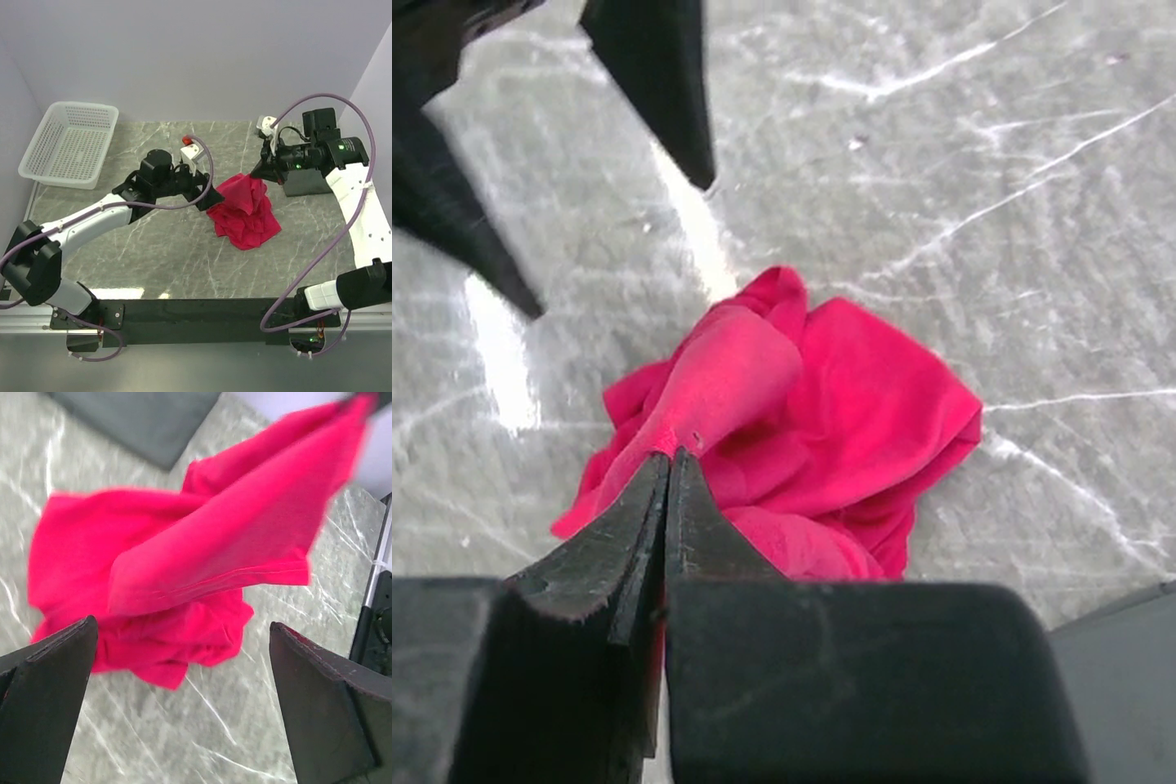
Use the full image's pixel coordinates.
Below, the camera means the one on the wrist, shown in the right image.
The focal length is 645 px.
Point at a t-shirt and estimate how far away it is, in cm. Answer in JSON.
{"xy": [814, 425], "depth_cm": 36.8}
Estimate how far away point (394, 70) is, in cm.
15.1
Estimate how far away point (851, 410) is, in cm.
37.2
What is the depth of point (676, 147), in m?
0.25
